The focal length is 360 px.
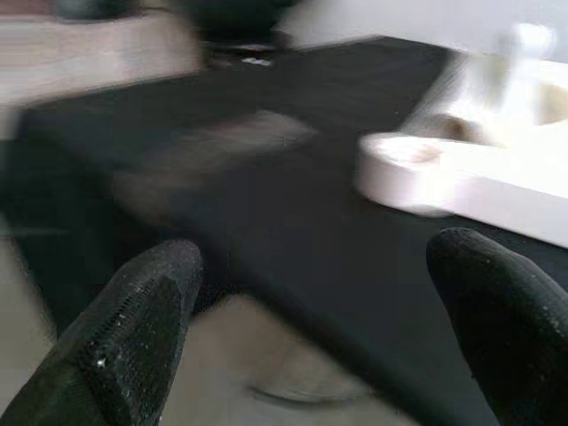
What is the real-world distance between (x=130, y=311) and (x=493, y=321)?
0.232 ft

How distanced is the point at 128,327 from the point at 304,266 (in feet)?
0.569

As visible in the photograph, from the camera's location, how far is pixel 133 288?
0.069 metres

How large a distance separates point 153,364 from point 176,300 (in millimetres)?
14

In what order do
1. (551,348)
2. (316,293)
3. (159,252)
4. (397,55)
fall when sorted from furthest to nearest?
(397,55) > (316,293) > (159,252) > (551,348)

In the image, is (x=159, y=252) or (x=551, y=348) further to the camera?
(x=159, y=252)

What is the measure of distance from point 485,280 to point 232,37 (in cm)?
91.9

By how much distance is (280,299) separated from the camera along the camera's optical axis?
0.683 feet

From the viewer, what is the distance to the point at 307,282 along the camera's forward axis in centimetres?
22.0

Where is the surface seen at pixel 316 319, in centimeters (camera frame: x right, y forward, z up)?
(1.7, 19.7, -6.2)

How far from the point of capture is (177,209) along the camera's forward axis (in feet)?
0.926

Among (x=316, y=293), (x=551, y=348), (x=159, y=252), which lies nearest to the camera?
(x=551, y=348)

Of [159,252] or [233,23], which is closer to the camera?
[159,252]

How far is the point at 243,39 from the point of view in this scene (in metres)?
0.886

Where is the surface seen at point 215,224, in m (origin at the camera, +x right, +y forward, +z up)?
(-0.052, 0.266, -0.013)

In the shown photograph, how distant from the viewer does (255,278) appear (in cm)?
22.2

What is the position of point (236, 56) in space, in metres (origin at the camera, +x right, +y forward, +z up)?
(-0.122, 0.905, 0.383)

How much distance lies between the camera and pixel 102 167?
1.132 ft

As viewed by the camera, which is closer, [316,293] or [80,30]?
[316,293]

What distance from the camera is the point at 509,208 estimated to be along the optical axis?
255mm

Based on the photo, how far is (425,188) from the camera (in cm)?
27.0

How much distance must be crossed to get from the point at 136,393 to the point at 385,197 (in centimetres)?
24.4
